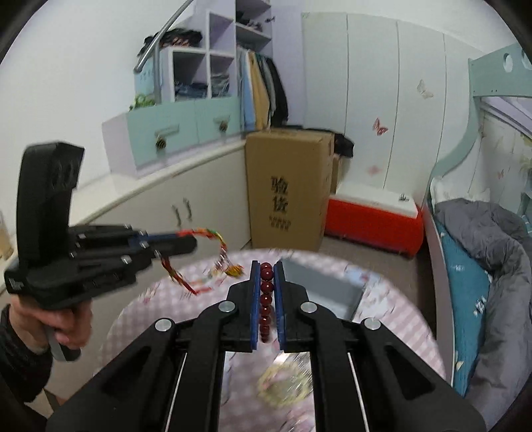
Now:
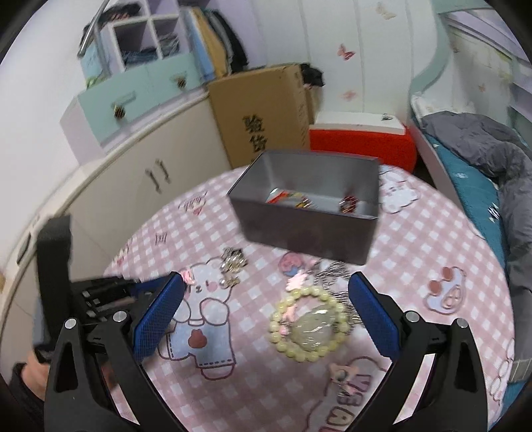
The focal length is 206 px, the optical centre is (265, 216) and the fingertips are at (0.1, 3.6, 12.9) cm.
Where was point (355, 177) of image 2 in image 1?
[342, 295]
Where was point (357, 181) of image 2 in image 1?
[343, 297]
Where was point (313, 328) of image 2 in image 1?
[285, 389]
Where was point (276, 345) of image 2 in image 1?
[259, 393]
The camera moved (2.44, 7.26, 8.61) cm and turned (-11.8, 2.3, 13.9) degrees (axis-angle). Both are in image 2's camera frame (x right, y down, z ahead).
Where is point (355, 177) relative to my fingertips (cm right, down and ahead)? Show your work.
Same point in image 1: (342, 295)
Lens distortion: too large to triangulate
Depth ≈ 22.2 cm
Right of the camera ≈ 10.6 cm
Down from the camera ≈ -4.5 cm
Offset = (right, down, depth) − fingertips = (10.6, -4.5, 22.2) − (0.1, 3.6, 12.9) = (10.5, -8.1, 9.3) cm
Would closing now pinch that exact spot? no
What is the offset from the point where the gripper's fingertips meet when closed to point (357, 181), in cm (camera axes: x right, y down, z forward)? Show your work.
Same point in image 1: (343, 297)
Lens distortion: too large to triangulate
Depth ≈ 22.4 cm
Right of the camera ≈ 11.0 cm
Down from the camera ≈ -4.1 cm
Offset = (right, down, depth) − fingertips = (11.0, -4.1, 22.4) − (0.1, 3.6, 12.9) = (10.9, -7.7, 9.5) cm
Would closing now pinch that exact spot? no
